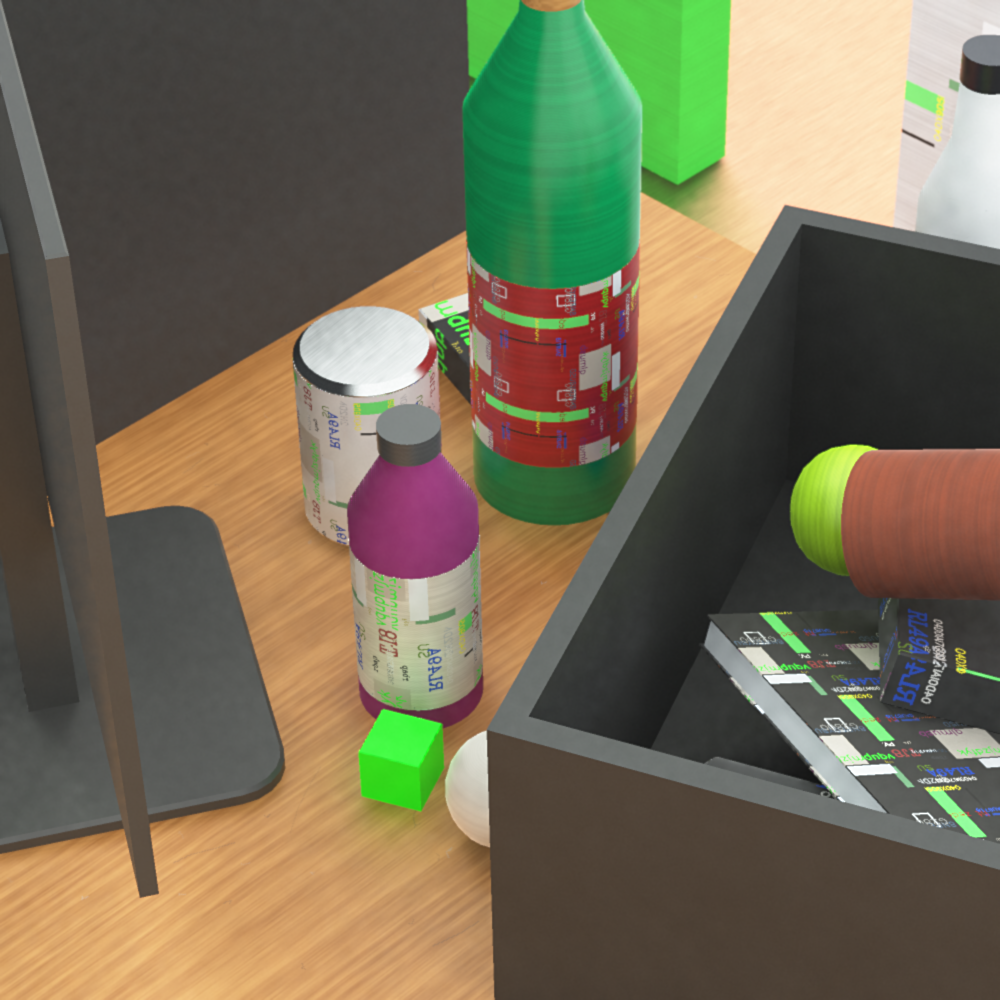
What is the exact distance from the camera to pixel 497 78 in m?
1.366

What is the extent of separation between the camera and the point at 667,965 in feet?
3.952

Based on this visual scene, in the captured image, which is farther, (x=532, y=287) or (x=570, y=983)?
(x=532, y=287)

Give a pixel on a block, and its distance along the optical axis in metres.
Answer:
[401,760], 1.338 metres

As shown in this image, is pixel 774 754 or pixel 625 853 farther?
pixel 774 754

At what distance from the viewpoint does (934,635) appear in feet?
4.242

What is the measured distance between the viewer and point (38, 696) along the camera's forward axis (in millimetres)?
1392

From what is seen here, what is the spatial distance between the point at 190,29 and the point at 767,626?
0.539 m

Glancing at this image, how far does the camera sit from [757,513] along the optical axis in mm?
1484

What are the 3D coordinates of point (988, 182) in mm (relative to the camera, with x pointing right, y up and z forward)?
(250, 162, 1458)

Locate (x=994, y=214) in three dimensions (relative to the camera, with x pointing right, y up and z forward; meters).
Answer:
(0.254, 0.147, 1.464)

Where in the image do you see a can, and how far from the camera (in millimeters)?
[350, 398], 1429 millimeters

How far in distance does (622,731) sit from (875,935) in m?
0.209

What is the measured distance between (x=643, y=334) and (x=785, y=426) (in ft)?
0.539

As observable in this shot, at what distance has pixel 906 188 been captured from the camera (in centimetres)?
207.9

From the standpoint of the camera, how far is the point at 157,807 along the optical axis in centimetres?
134.6

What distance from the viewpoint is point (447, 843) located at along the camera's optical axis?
1.339m

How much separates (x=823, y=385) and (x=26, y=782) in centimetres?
45.6

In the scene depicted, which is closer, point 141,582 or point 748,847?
point 748,847
